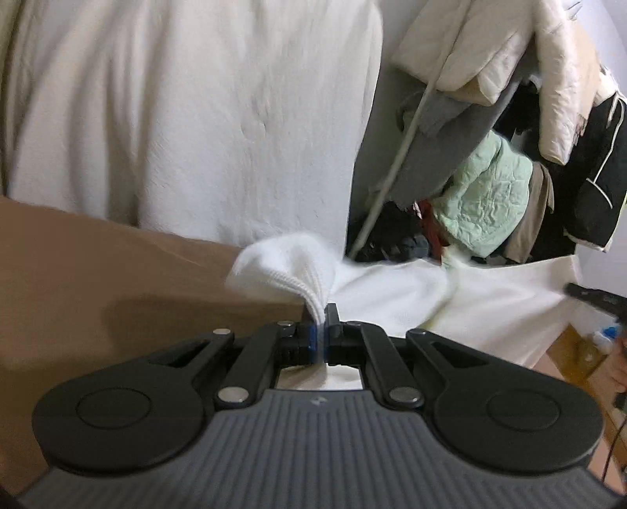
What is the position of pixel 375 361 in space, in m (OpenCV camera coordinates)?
(0.017, 0.031, 0.080)

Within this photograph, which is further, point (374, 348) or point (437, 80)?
point (437, 80)

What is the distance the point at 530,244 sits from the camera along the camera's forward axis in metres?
0.942

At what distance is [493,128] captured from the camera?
2.683 feet

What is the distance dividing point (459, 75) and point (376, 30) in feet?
0.713

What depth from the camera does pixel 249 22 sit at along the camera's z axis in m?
0.413

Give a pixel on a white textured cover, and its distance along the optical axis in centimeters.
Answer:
[204, 118], 45.3 centimeters

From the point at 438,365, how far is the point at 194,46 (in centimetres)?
56.5

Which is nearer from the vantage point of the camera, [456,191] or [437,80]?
[437,80]

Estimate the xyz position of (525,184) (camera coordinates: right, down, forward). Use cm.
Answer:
(74.0, -24.6, 83.1)

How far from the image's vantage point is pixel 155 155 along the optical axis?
0.428m

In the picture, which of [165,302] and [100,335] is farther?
[165,302]

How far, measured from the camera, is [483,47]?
17.86 inches

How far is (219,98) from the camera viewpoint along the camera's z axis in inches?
17.80

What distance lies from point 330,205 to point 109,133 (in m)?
0.493

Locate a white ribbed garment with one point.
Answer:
[396,290]

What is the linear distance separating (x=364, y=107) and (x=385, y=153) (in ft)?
0.795

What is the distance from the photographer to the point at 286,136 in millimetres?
535

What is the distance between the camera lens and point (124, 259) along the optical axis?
12.89 inches
